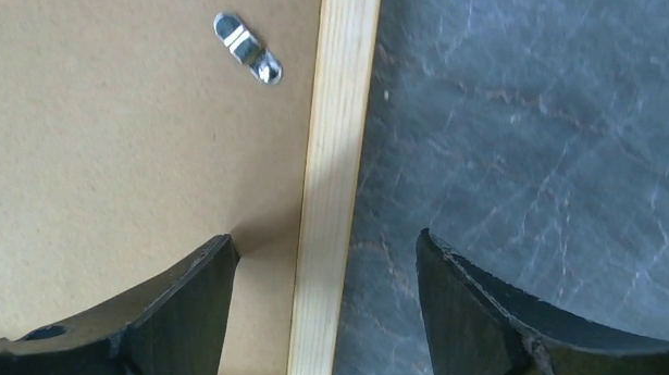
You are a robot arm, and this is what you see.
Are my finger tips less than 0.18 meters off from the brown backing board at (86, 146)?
yep
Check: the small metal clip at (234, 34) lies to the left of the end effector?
yep
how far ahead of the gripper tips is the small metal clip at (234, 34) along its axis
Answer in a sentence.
Measured along the approach axis, the fingertips are short of the small metal clip at (234, 34) by 0.041 meters.
